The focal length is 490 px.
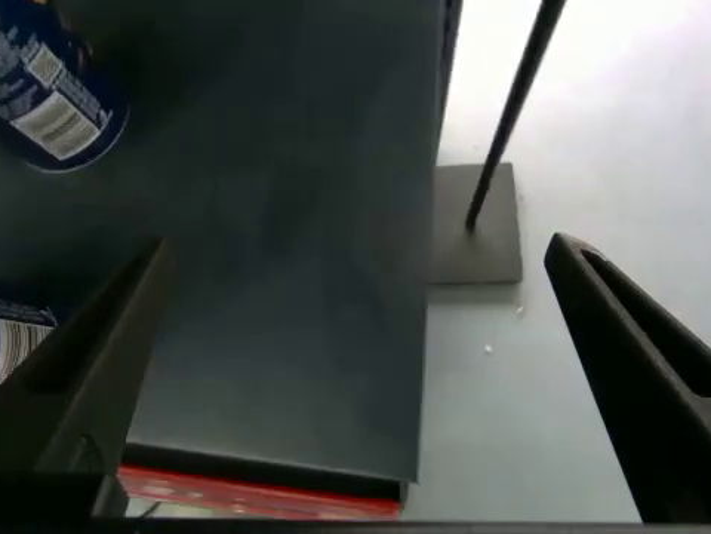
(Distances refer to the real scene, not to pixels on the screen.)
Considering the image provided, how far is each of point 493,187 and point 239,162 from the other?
1.02 meters

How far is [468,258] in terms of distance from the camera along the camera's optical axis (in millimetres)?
1160

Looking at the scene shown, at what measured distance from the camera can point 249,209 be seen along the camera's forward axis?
9.49 inches

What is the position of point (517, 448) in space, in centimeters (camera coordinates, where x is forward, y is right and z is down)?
(108.1, 34.6, 39.0)

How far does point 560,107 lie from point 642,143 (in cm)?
20.6

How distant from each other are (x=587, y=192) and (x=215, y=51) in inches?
44.85

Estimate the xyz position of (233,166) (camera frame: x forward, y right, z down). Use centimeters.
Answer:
(24.8, -6.3, -5.1)

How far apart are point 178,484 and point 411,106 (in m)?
0.21

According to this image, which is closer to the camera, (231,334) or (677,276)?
(231,334)

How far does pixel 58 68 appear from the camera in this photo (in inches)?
8.24

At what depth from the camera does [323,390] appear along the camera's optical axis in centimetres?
21.2

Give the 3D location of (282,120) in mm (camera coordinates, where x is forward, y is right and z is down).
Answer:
(254, -38, -76)

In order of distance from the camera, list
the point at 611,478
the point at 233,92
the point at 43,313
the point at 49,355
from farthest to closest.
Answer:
the point at 611,478 > the point at 233,92 > the point at 43,313 > the point at 49,355

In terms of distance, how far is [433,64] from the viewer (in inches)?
10.13

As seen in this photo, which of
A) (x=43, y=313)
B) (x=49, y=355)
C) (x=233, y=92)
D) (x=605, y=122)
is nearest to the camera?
(x=49, y=355)

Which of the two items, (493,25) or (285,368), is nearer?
(285,368)

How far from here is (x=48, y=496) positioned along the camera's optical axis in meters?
0.06

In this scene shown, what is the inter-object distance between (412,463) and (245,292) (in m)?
0.10

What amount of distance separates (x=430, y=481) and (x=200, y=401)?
969mm

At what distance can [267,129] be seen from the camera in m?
0.25

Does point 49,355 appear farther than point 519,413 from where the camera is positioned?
No

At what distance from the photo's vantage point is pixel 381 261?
22.8 cm

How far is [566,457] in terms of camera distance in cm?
107.1
